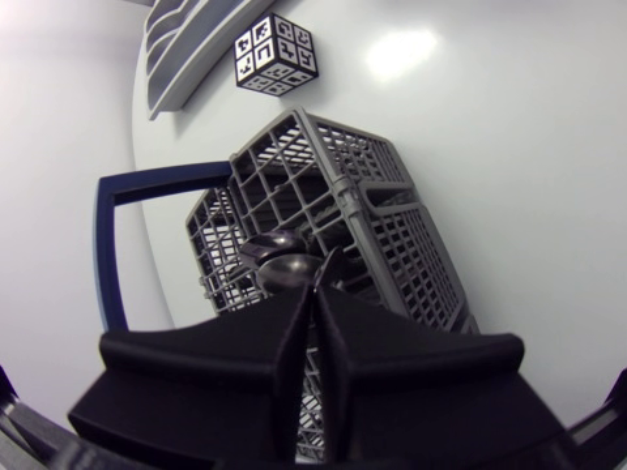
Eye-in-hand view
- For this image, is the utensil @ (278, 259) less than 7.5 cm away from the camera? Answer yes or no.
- No.
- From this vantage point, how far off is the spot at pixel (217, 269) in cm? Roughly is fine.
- 21 cm.
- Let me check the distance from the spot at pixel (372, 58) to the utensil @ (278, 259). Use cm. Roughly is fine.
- 21 cm.
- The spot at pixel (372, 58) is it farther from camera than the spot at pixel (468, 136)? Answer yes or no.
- Yes.
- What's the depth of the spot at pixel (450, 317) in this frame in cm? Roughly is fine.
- 17 cm.
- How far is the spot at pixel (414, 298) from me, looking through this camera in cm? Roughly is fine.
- 15 cm.
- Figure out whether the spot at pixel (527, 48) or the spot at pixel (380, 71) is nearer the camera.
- The spot at pixel (527, 48).
